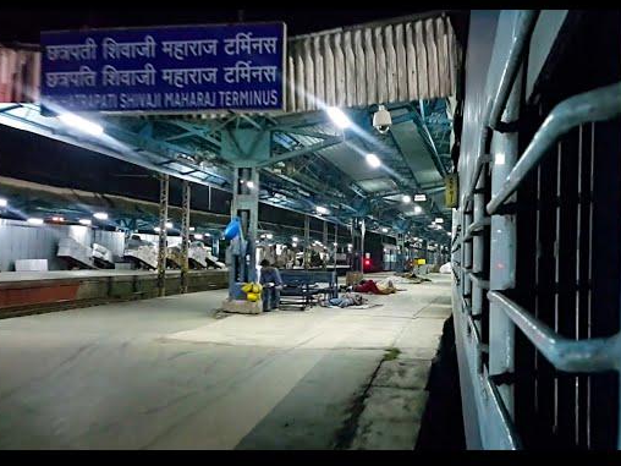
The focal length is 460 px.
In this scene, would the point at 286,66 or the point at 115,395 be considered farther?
the point at 286,66

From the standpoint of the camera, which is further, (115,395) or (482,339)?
(115,395)

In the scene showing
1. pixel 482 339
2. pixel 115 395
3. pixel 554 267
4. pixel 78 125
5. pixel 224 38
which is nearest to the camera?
pixel 554 267

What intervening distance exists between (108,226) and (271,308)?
13528 millimetres

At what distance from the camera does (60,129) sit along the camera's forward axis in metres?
9.82

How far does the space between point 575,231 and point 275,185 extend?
16.2 meters

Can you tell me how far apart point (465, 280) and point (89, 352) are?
185 inches

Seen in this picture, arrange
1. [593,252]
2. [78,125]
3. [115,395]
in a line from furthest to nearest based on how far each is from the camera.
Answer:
[78,125]
[115,395]
[593,252]

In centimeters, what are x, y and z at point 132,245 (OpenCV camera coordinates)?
(-780, 53, 2006)

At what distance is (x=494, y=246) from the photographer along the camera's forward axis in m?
1.69

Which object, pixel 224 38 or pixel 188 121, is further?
pixel 188 121

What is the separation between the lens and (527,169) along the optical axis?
92 cm

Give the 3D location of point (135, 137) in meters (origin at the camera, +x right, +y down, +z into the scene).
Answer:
(-3.93, -2.14, 10.23)

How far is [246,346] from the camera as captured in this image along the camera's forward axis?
6.46 m

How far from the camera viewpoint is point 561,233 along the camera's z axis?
1.55 metres

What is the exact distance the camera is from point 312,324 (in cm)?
865

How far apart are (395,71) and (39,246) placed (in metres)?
17.0

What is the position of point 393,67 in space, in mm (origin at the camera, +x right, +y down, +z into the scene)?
(1207, -2423, 6831)

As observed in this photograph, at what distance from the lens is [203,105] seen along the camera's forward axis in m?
6.15

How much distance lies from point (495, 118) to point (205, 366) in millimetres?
4684

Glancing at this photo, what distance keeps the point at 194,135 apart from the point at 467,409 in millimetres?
9571

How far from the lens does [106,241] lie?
21.8 meters

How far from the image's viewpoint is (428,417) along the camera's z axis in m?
4.25
